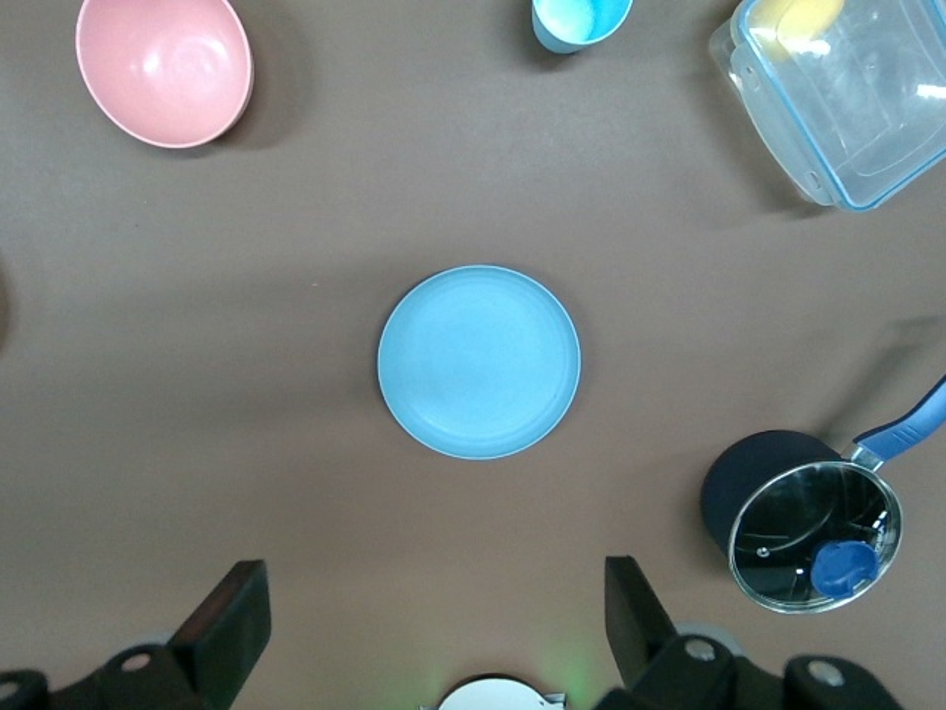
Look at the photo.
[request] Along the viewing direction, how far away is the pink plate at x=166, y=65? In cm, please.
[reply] About 48.7 cm
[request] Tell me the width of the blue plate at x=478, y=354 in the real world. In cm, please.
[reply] About 20.0 cm
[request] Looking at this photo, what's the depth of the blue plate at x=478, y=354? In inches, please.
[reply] About 22.7 in
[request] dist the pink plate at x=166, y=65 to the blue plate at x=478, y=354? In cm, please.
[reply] About 37.6 cm
